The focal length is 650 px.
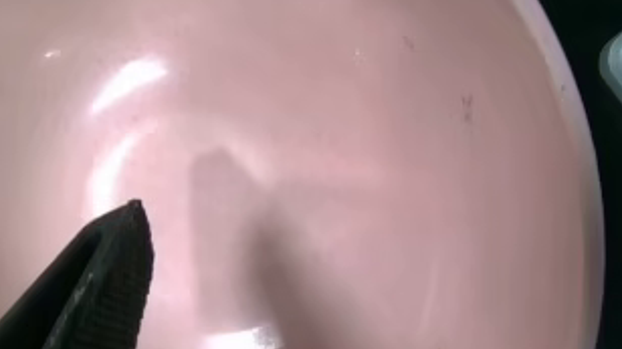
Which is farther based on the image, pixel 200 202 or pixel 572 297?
pixel 200 202

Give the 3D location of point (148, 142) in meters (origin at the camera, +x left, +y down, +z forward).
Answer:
(0.039, -0.007, 0.161)

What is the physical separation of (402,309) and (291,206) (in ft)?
0.117

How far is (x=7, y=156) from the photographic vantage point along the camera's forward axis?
163mm

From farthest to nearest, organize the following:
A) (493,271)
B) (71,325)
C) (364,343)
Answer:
1. (364,343)
2. (493,271)
3. (71,325)

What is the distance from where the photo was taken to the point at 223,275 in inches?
6.40

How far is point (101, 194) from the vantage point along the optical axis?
163 mm

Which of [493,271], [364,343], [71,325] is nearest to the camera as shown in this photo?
[71,325]

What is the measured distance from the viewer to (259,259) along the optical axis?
0.527 ft

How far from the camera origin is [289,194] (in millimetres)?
154

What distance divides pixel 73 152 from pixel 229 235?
0.043 metres

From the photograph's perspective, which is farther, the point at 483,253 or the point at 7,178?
the point at 7,178

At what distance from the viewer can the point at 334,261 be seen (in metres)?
0.153

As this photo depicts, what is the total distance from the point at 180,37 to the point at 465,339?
8.8 cm

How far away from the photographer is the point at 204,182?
0.524 feet

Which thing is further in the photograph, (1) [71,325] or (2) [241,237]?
(2) [241,237]

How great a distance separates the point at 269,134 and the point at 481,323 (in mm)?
65

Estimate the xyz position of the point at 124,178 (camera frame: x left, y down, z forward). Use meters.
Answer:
(0.046, 0.001, 0.163)

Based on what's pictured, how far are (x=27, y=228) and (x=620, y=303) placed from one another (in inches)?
5.85

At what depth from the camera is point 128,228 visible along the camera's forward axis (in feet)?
0.377

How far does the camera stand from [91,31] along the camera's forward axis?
6.10 inches

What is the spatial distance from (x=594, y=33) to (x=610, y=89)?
0.045 ft

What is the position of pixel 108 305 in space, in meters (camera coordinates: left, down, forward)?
(0.032, 0.021, 0.102)
